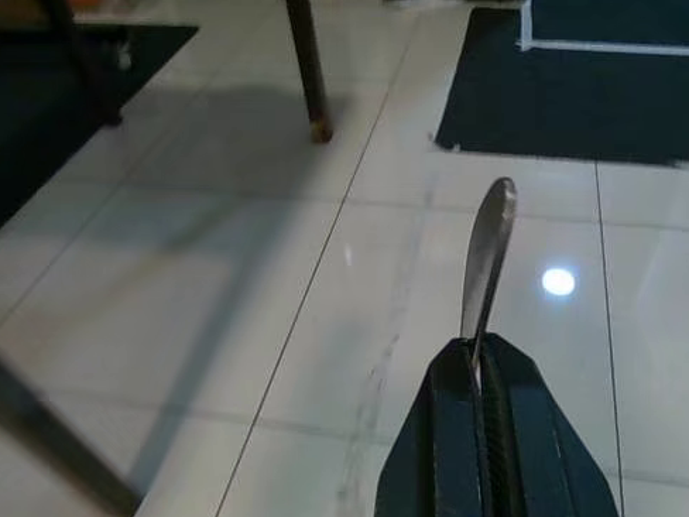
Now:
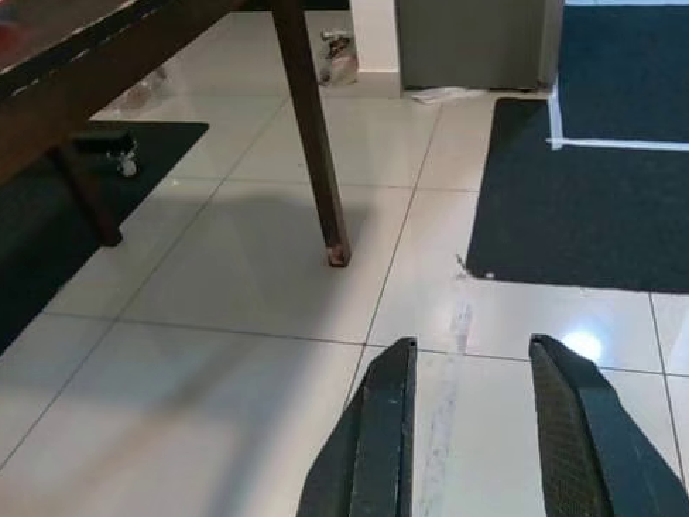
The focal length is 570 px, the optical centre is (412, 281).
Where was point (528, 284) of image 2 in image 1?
[490, 156]
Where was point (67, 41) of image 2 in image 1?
out of view
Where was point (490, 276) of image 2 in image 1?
[457, 147]
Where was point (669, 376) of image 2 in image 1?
[605, 224]
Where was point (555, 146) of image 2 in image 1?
[524, 48]
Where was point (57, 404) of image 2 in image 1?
[71, 247]
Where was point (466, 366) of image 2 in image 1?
[431, 217]
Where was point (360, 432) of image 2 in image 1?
on the gripper
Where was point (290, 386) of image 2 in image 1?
[277, 232]
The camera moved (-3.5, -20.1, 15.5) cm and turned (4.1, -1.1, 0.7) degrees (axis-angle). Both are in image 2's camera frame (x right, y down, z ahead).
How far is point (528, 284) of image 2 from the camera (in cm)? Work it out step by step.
In image 1: (490, 156)
Lens distortion: small
Corrected for the turn = (490, 156) rotated by (-4.1, 1.1, -0.7) degrees = (499, 197)
Disparity in y = 197 - 284 = -87 px
Pixels from centre = 197 - 281 = -84 px
Depth = (focal length * move down - pixels from centre * move ahead) / disparity = (570 * (-20.1) - (-84) * 15.5) / (-87) = (-11457 - (-1302)) / (-87) = -10155 / (-87) = 116.7 cm
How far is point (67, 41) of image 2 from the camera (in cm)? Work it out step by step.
In image 1: out of view, so can't triangulate
Depth by eye: about 46.4 cm
